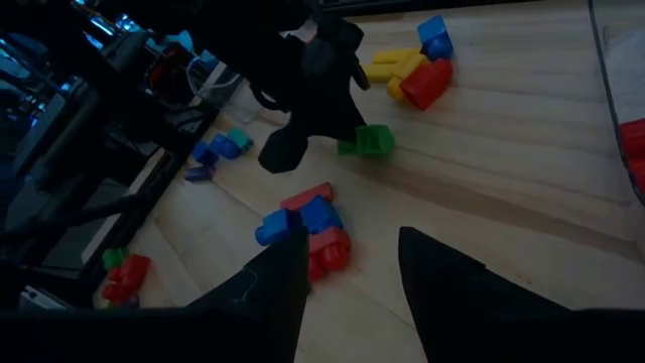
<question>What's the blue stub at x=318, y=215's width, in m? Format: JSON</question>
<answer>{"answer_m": 0.038}</answer>
